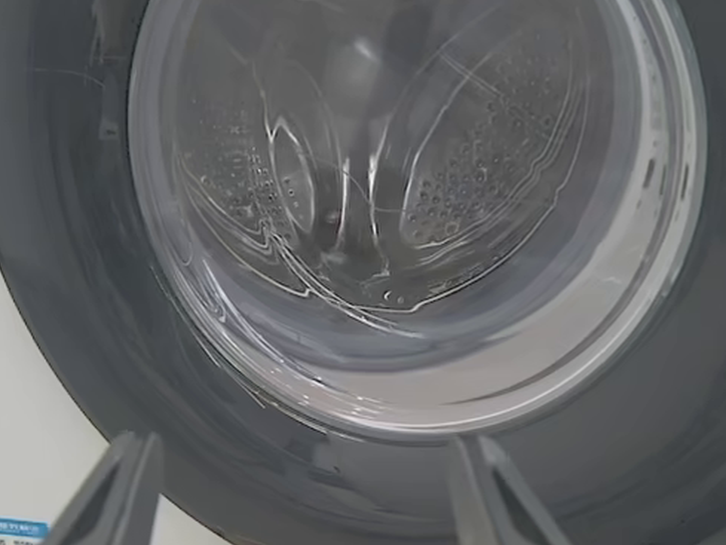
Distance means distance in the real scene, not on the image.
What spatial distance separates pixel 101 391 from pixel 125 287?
0.06m

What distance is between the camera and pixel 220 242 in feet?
1.47

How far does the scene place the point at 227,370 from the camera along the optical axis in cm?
42.0

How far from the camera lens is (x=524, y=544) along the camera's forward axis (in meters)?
0.08

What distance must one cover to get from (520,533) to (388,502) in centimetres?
31.9

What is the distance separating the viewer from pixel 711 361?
1.030 feet

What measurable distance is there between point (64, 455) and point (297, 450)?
198 millimetres

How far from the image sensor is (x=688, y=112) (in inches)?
12.30

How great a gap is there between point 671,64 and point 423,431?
209mm

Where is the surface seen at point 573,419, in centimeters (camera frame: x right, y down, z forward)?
(10.1, 7.1, 35.0)

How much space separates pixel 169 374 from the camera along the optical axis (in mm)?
418

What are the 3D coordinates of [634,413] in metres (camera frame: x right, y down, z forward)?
(0.124, 0.065, 0.333)

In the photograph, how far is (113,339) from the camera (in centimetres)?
42.0

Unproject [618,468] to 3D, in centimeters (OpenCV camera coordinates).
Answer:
(11.9, 9.1, 33.6)

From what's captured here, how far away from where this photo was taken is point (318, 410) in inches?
16.20

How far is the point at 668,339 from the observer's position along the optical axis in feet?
1.06
